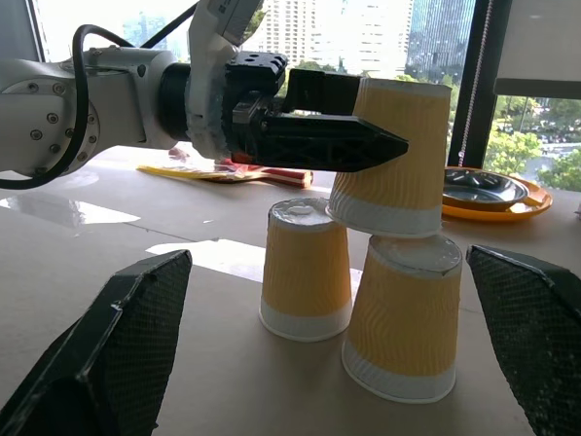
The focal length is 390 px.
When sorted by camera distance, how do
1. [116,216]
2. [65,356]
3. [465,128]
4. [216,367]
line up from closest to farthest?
[65,356] → [216,367] → [116,216] → [465,128]

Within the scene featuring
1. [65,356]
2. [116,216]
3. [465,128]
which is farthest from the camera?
[465,128]

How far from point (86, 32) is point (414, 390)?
0.898 ft

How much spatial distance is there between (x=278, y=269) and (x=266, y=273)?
1.7 centimetres

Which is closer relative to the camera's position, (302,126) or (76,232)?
(302,126)

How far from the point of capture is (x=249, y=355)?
0.251 metres

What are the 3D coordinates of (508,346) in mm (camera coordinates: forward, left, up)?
(83, -47, -28)

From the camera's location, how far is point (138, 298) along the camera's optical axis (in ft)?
0.238

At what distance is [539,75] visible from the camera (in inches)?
27.36

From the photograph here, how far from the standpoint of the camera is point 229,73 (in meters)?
0.217

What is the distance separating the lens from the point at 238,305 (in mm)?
301

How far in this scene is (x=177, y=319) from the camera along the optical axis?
91 mm

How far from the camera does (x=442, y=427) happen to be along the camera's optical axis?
20.1 centimetres

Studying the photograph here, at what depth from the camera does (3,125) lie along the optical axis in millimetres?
195

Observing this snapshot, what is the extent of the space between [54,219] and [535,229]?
582mm

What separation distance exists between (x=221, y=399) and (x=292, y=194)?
0.367 m

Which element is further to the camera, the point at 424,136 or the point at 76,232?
the point at 76,232

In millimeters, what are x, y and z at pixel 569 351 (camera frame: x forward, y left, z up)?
(65, -48, -23)

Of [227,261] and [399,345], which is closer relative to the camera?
[399,345]

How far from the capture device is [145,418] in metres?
0.071

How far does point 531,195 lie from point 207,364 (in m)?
0.499

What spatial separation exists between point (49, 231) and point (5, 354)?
0.206 m

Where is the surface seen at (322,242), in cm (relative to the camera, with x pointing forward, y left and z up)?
(25.8, -2.2, -1.7)
